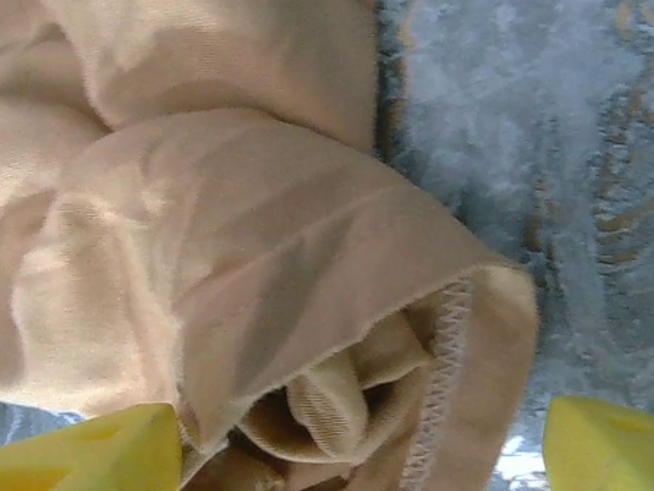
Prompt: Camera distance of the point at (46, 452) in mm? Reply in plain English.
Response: As far as I can tell, the point at (46, 452) is 76mm from the camera.

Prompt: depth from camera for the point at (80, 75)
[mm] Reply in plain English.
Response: The image puts the point at (80, 75) at a depth of 119mm.

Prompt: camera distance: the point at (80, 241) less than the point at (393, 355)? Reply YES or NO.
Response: NO

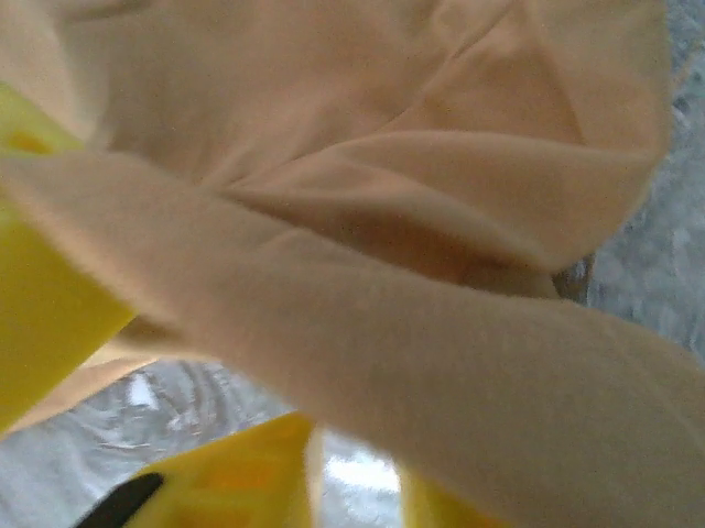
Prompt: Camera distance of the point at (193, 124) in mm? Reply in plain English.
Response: As far as I can tell, the point at (193, 124) is 168mm from the camera.

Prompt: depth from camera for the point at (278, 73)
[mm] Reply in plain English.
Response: The image puts the point at (278, 73) at a depth of 152mm.

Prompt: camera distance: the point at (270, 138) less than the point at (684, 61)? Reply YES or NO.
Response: NO

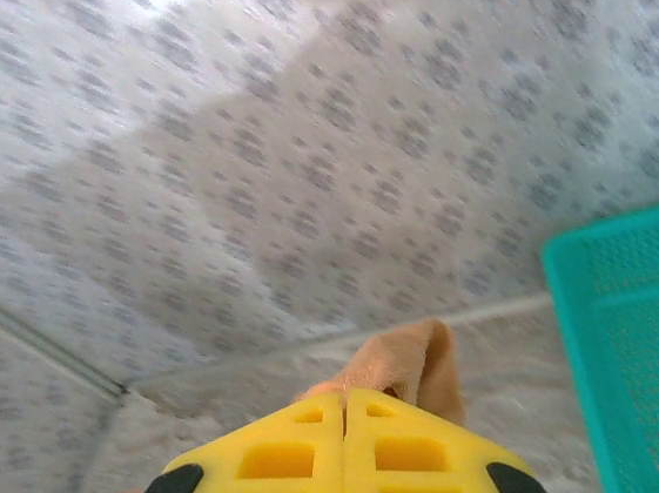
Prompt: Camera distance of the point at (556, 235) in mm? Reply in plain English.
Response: As far as I can tell, the point at (556, 235) is 571mm from the camera.

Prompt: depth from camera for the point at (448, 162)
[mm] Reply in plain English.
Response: The image puts the point at (448, 162) at a depth of 514mm.

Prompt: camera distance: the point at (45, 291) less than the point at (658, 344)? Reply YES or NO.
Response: NO

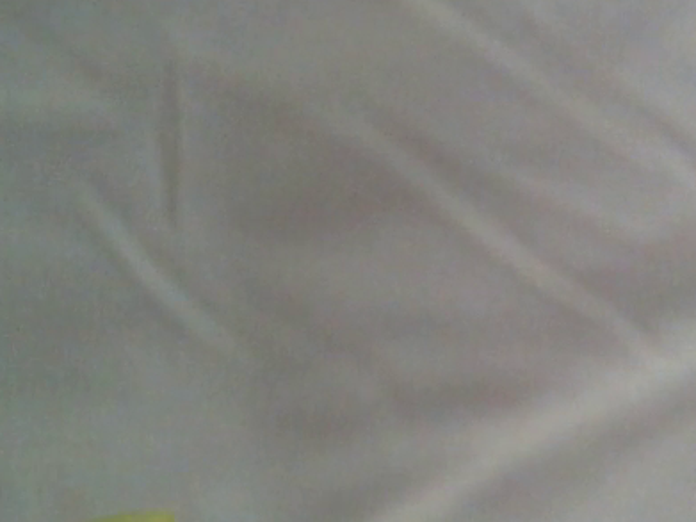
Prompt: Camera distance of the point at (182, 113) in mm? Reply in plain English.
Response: As far as I can tell, the point at (182, 113) is 121mm from the camera.

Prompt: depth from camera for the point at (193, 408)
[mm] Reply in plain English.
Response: The image puts the point at (193, 408) at a depth of 124mm.

